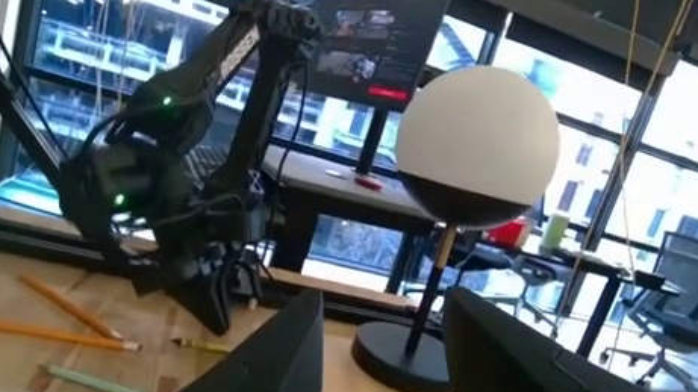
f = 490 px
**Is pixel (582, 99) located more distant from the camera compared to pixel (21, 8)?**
Yes

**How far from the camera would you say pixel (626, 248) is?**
Maybe 13 ft.

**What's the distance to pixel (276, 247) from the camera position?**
It's roughly 4 ft from the lens.

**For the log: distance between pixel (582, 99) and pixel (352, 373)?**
Around 13 ft.

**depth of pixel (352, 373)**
Somewhere near 2 ft.

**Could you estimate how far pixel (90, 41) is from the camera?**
Somewhere near 11 ft.

